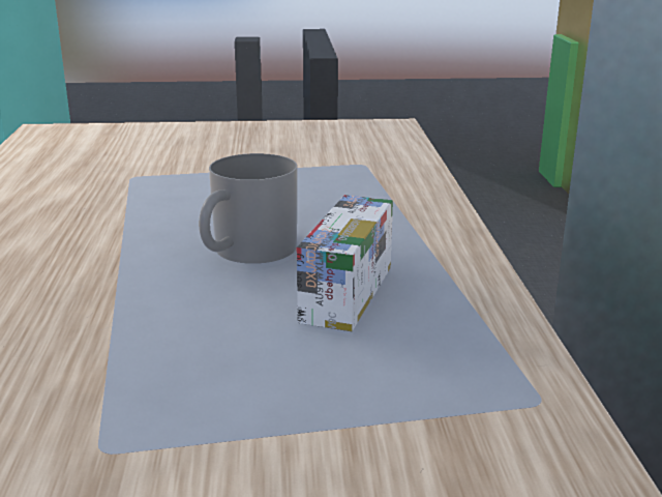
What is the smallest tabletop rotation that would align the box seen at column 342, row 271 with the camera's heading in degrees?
18°.
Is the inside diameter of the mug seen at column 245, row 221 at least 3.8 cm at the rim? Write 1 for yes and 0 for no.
1
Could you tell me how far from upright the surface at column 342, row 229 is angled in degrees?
90°.
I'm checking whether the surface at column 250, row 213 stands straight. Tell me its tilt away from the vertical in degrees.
1°.
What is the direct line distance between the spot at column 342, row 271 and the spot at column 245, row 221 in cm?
15.3 cm.
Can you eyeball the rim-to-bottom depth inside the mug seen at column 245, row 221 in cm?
7.4 cm.
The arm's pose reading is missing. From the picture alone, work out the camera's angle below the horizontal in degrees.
23°.
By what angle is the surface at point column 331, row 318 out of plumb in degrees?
0°.
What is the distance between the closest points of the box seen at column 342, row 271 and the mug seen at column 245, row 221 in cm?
5.1 cm.
